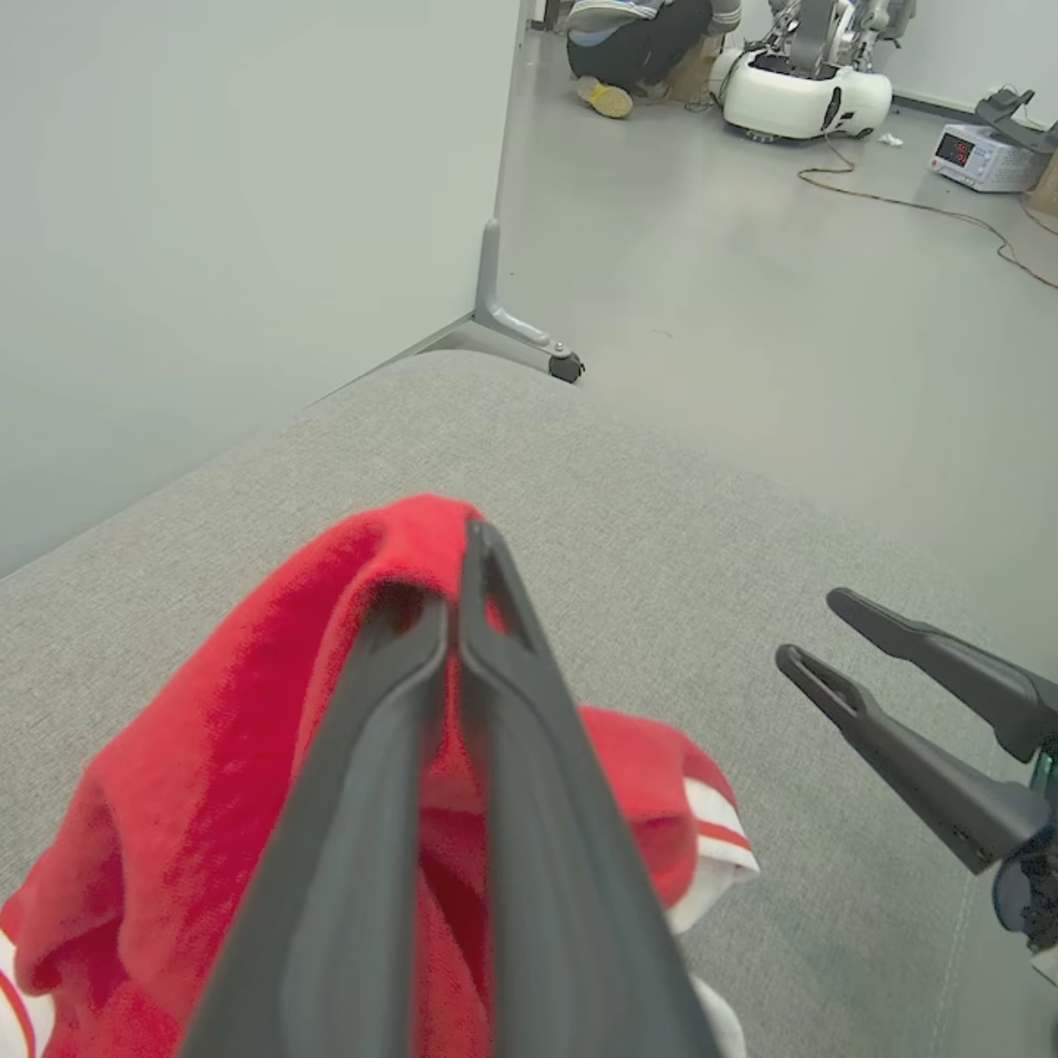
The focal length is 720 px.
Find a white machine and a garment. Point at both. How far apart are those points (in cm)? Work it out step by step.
White machine: pixel (980, 159), depth ≈ 212.6 cm
Garment: pixel (635, 56), depth ≈ 233.1 cm
Offset in the image plane ≈ 109.0 cm
Depth offset = 233.1 − 212.6 = 20.5 cm
Straight-line distance = √(offset in the image plane² + depth offset²) = √(109.0² + 20.5²) = 110.9 cm
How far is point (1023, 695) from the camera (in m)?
0.225
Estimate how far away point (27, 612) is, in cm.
35.3
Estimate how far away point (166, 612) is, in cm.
37.2
